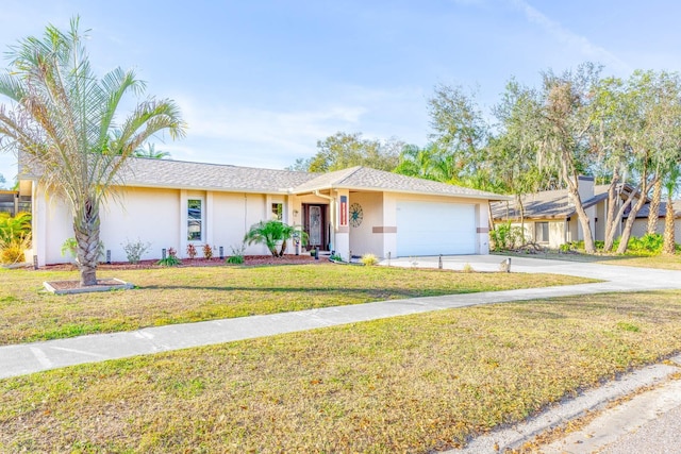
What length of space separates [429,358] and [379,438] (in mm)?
1828

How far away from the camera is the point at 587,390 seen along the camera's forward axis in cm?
402

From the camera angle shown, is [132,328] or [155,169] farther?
[155,169]

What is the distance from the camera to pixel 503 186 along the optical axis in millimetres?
26594

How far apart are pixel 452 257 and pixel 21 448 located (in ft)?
54.2

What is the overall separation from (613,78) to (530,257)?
30.5 feet

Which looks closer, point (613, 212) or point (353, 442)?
point (353, 442)

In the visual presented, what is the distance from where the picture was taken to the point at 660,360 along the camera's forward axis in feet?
16.1

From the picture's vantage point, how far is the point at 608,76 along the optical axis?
20047mm

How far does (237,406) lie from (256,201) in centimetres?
1366

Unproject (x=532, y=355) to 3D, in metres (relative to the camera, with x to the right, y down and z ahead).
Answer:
(2.16, 1.45, 4.82)

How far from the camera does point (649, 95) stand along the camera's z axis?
18.8 m

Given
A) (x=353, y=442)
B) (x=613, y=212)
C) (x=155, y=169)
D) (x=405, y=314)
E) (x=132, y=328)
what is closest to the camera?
(x=353, y=442)

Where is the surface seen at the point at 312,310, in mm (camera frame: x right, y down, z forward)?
(-476, 1420, 7242)

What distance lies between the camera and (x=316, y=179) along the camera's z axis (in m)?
18.9

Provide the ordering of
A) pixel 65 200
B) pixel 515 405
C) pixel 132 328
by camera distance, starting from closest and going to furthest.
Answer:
pixel 515 405, pixel 132 328, pixel 65 200

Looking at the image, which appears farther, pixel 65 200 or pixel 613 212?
pixel 613 212

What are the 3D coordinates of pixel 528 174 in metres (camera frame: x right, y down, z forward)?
(10.66, -2.96, 24.33)

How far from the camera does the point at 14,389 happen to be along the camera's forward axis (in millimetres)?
3766

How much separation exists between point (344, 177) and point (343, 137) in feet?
86.5

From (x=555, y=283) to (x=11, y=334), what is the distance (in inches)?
429

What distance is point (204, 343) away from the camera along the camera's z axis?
5.25 metres

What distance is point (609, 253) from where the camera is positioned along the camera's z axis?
20.9 metres
